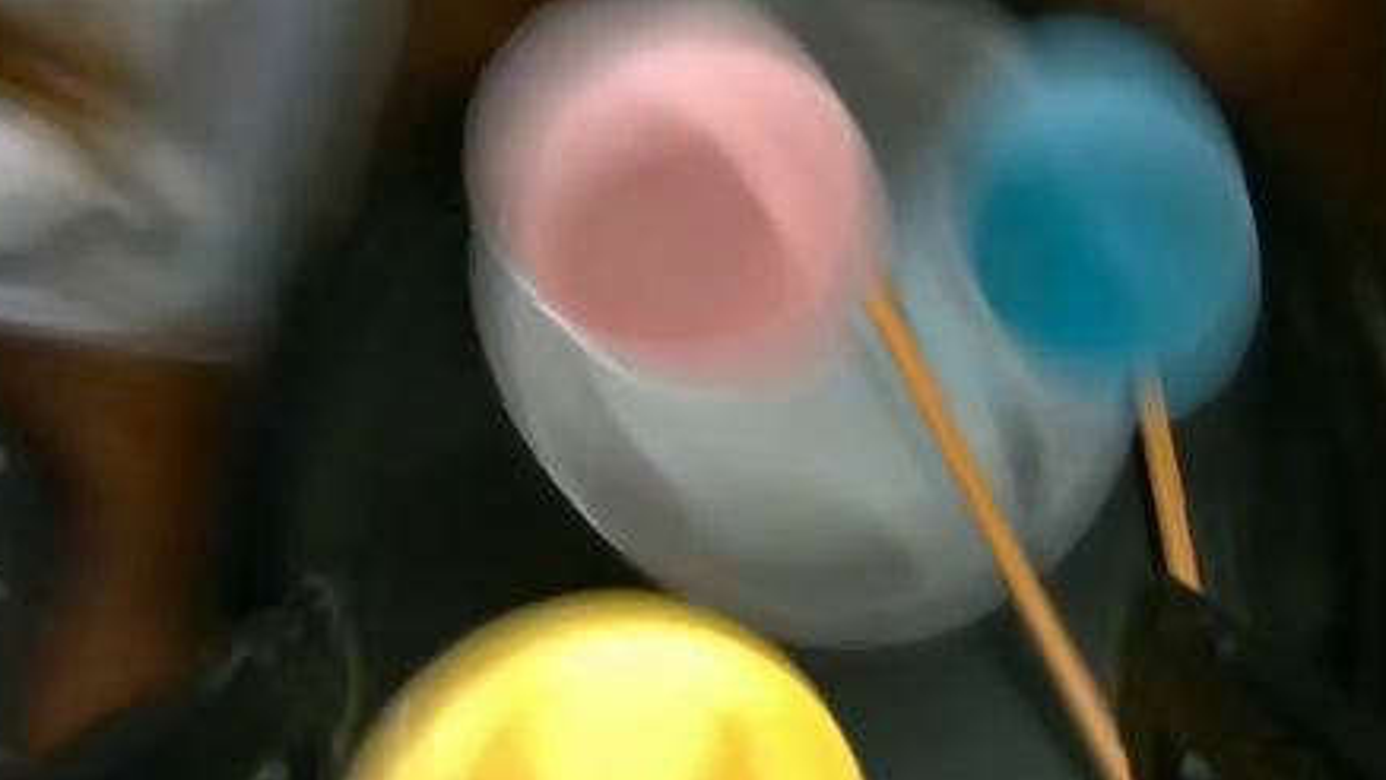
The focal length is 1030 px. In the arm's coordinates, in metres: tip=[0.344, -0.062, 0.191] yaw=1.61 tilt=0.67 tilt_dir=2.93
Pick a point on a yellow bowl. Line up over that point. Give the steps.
Yellow bowl: at (616, 718)
Spot straight below the gripper: (598, 522)
Error right in the picture ≈ 0.004 m
Error up in the picture ≈ -0.045 m
Picture right, in the arm's axes = (cos(yaw), sin(yaw)) = (cos(1.61), sin(1.61)) = (-0.039, 0.999)
Picture up, in the arm's axes = (-sin(yaw), cos(yaw)) = (-0.999, -0.039)
Move = error right × picture right + error up × picture up = 0.004 × (-0.039, 0.999) + (-0.045) × (-0.999, -0.039) = (0.045, 0.006) m
New position = tip + move = (0.344, -0.062) + (0.045, 0.006) = (0.389, -0.056) m
Distance to move = √(0.045² + 0.006²) = 0.045 m
Lined up to begin with (within 0.02 m)? 0.045 ≥ 0.02, so no
